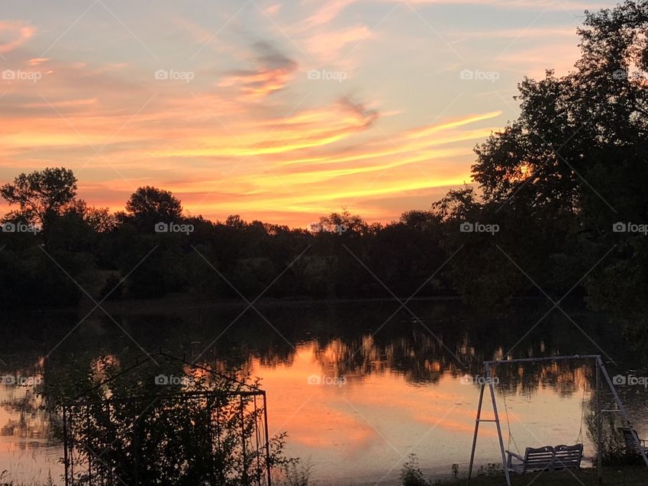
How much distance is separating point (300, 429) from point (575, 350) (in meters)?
23.4

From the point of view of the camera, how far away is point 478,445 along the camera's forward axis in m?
21.5

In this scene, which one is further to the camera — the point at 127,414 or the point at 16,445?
the point at 16,445

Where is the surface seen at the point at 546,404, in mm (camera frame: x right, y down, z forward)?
(8026, 5828, 27644)

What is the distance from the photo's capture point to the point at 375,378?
34.8 m

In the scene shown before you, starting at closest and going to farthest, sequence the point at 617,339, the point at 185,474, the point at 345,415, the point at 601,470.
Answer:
the point at 185,474 → the point at 601,470 → the point at 345,415 → the point at 617,339

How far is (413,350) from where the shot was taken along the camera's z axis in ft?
149

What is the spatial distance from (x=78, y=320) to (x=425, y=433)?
58.1 meters

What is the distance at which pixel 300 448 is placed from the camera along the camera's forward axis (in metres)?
21.7

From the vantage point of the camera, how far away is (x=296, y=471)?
1815cm

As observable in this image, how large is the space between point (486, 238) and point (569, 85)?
5.09 metres

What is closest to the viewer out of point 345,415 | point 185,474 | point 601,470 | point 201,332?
point 185,474

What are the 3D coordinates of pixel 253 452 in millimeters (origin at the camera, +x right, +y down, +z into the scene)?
(-1362, 4027, 14637)

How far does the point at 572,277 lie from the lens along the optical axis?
68.1 metres

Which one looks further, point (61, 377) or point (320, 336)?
point (320, 336)

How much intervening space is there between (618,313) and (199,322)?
168 feet

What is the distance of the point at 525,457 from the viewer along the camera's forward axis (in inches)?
630

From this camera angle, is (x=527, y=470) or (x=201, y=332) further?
(x=201, y=332)

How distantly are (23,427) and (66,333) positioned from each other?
37354 millimetres

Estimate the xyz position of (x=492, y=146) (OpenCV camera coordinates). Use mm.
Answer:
(5087, -2902, 23129)

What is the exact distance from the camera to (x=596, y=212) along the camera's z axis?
64.3 ft

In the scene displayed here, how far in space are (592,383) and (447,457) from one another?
1418cm

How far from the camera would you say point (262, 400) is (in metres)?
28.2
